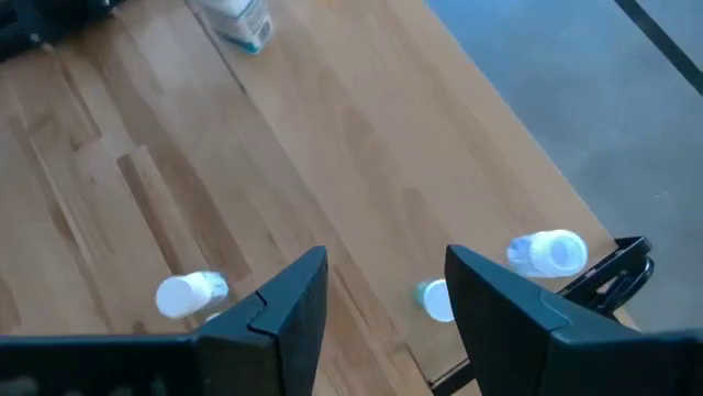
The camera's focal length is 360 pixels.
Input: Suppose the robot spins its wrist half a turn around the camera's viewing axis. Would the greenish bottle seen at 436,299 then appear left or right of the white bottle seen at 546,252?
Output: right
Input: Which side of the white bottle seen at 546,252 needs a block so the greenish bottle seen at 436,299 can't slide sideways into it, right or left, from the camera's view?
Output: left
